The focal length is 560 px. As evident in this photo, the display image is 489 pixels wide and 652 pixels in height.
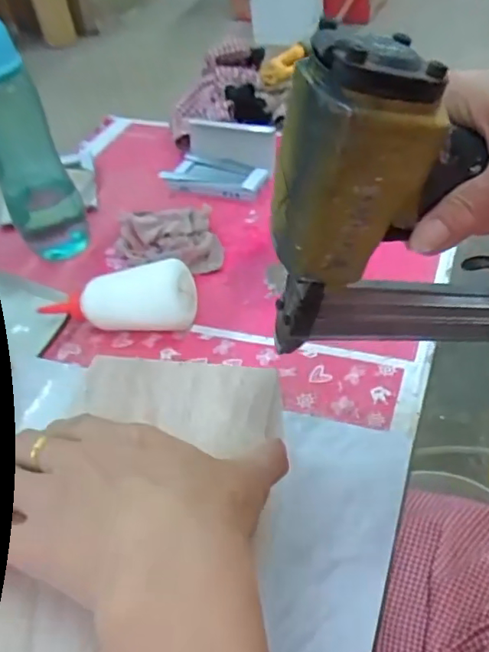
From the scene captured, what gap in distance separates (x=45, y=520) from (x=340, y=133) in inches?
7.97

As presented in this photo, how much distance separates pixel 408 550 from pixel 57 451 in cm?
29.0

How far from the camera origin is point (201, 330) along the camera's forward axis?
1.787 ft

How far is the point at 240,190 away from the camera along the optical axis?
711 mm

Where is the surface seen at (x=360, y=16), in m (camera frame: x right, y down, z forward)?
(0.239, -0.625, 1.181)

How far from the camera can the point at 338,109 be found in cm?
22.3

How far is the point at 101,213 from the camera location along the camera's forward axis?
71.9 cm

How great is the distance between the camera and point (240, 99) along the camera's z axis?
32.33 inches

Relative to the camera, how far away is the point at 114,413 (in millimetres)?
342

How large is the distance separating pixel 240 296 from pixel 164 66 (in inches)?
36.56

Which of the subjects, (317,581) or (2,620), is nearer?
(2,620)

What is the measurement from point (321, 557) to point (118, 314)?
0.295 metres

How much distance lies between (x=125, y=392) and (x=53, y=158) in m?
0.381

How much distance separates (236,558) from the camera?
0.186 m

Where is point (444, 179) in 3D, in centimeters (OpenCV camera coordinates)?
(9.6, -7.0, 26.9)

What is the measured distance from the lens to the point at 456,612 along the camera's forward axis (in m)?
0.376

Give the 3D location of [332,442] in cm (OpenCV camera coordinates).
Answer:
(6.7, 8.9, 41.4)

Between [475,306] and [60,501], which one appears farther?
[475,306]

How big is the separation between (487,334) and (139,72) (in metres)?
1.153

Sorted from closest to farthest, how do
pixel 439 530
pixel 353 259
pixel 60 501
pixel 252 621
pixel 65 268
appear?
pixel 252 621, pixel 60 501, pixel 353 259, pixel 439 530, pixel 65 268

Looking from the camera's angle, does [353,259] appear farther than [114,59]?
No

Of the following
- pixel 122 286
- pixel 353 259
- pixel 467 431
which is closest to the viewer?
pixel 353 259

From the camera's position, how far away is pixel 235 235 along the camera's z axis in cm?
66.1
